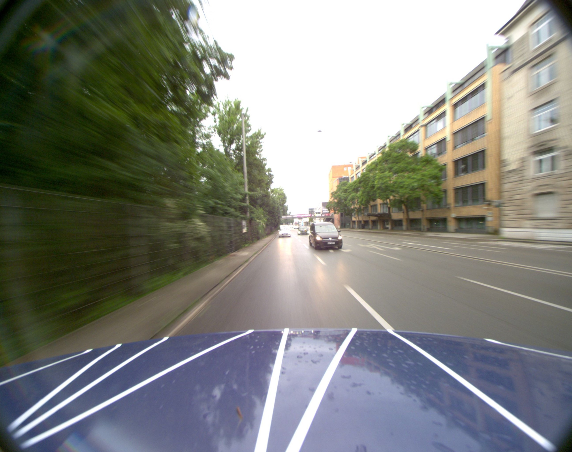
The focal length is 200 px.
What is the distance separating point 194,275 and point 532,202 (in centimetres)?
2500

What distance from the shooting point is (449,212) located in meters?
30.1

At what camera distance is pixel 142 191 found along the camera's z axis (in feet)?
13.9

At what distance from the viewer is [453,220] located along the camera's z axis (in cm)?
2951

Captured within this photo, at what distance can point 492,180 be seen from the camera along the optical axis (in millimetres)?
23685

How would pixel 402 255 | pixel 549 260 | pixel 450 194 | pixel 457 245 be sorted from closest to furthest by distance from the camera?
pixel 549 260
pixel 402 255
pixel 457 245
pixel 450 194

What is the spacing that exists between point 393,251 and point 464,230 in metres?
25.0

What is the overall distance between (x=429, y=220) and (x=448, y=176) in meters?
8.32

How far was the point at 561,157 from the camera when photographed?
558 inches

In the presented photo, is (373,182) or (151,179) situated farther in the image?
(373,182)

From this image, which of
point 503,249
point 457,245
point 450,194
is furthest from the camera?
point 450,194

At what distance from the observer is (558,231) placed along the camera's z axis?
1250 centimetres

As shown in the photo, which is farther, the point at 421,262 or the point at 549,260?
the point at 421,262

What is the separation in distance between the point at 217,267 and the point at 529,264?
28.3 feet

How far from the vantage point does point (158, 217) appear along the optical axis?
568cm

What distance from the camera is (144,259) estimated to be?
4889 mm

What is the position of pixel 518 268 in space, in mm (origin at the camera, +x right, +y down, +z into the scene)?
(5120, 886, 4445)

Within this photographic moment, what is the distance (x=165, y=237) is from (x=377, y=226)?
56953 mm

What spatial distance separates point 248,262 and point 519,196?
23.1 metres

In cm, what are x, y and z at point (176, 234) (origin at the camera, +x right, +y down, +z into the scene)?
(-413, 22, 750)

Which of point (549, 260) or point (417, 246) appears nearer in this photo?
point (549, 260)

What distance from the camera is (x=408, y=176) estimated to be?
27.6 metres

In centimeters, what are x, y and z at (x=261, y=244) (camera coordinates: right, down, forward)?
(-214, 139, 1700)
